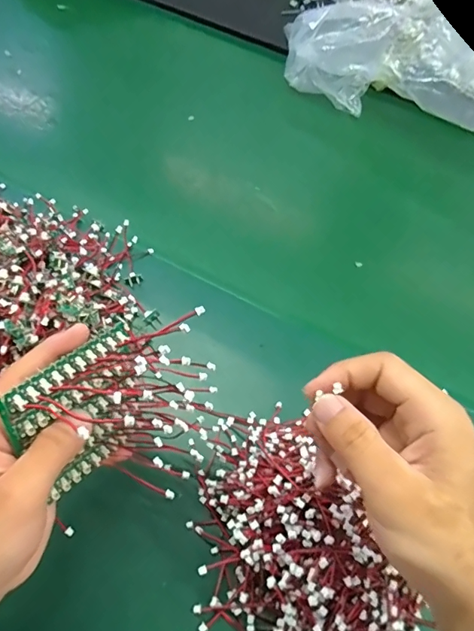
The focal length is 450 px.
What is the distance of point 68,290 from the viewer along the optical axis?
0.369m

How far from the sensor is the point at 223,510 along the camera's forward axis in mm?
320

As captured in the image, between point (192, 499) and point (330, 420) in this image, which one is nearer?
point (330, 420)

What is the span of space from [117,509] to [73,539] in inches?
1.33

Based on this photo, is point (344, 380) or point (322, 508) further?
point (322, 508)

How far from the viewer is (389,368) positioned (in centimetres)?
22.3

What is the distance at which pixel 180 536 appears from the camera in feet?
1.032

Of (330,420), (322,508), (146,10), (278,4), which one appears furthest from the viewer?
(278,4)

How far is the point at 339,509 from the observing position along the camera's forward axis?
27.7 centimetres

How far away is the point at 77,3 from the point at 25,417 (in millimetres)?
663

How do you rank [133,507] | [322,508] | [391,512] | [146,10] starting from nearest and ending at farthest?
[391,512] < [322,508] < [133,507] < [146,10]

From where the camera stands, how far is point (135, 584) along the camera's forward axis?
0.983ft

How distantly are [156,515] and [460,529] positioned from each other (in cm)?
20.9

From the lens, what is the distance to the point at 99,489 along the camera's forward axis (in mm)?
325

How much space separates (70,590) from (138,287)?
0.783ft

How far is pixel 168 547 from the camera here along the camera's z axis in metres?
0.312

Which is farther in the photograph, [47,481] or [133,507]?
[133,507]

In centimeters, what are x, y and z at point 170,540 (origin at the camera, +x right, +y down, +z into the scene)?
(-4.6, 15.6, 31.4)

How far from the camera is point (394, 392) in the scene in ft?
0.721

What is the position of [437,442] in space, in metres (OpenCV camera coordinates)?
(0.089, 0.057, 0.202)

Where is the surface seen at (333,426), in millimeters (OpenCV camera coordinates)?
(47, 54, 218)

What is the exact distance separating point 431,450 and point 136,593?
21.7 cm

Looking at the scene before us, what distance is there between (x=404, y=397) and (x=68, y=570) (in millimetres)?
247
